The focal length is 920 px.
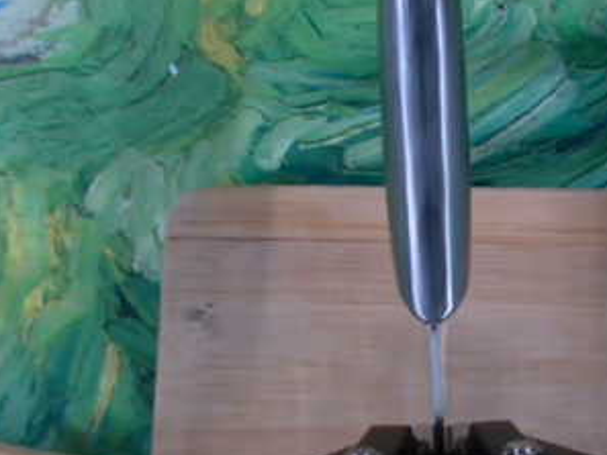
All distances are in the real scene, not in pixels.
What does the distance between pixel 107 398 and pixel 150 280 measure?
4.1 centimetres

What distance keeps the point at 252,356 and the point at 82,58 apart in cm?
12.2

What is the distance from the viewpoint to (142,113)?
357mm

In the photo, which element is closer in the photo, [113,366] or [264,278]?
[264,278]

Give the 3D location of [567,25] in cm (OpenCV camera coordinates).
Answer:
(8.8, -7.0, 33.8)

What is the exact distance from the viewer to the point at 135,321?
0.350m

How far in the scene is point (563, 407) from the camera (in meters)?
0.304

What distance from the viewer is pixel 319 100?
345mm

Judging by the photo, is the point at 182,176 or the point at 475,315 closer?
the point at 475,315

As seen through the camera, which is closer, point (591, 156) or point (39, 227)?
point (591, 156)

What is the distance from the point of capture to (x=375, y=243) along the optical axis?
32.1 centimetres

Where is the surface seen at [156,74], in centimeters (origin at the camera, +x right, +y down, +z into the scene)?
(-5.3, -5.4, 35.8)

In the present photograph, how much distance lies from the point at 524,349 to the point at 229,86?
0.135 metres

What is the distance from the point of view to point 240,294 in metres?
0.327

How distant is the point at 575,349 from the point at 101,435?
157 mm

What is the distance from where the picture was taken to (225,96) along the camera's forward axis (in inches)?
13.87

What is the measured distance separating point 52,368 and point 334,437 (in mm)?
100

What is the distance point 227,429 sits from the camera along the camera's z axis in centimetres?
32.4

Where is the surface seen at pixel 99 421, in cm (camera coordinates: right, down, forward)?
(-6.8, 6.3, 34.8)

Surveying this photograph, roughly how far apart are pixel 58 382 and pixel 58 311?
0.024 m

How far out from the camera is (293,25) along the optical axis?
354 mm
